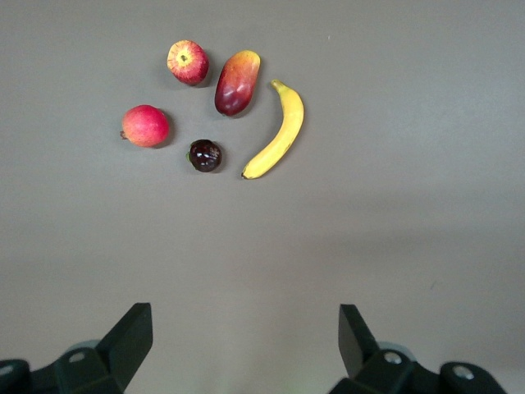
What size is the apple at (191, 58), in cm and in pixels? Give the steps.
Physical size ≈ 6.7 cm
Edge pixels: (174, 76), (201, 48)
Apparent size = √((201 − 174)² + (76 − 48)²) = 39 px
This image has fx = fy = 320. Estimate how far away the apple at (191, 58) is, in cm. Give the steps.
Distance = focal length × physical size / apparent size = 320 × 6.7 / 39 = 55.0 cm
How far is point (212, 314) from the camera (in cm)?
66.1
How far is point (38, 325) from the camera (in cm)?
67.3
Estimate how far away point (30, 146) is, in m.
0.63
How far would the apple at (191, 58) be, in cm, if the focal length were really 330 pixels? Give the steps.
Distance = focal length × physical size / apparent size = 330 × 6.7 / 39 = 56.7 cm
